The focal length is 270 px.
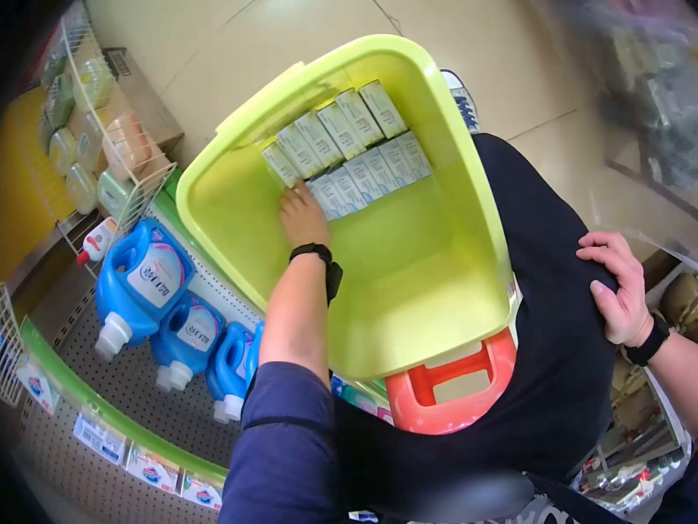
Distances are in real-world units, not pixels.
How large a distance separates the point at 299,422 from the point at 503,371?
0.412 m

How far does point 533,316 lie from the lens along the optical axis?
0.268 meters

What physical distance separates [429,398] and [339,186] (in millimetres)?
645

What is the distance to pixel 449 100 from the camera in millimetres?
232

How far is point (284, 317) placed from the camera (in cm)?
29.2

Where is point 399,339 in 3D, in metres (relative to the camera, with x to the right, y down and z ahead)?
(0.105, 0.165, 0.549)

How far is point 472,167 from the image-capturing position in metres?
0.270

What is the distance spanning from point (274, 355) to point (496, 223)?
309mm

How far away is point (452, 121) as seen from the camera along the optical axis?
0.245 m

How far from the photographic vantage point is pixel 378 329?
592 millimetres

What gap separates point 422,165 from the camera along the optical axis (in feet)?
1.556

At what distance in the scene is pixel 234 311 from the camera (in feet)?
1.997

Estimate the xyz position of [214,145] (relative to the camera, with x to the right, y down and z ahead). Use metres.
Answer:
(-0.163, -0.138, 0.268)

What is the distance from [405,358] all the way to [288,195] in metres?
0.402

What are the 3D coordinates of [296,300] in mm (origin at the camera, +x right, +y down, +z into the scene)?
(-65, 46, 320)

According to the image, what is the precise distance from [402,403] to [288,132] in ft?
1.755

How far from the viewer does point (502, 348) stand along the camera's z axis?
1.479 feet
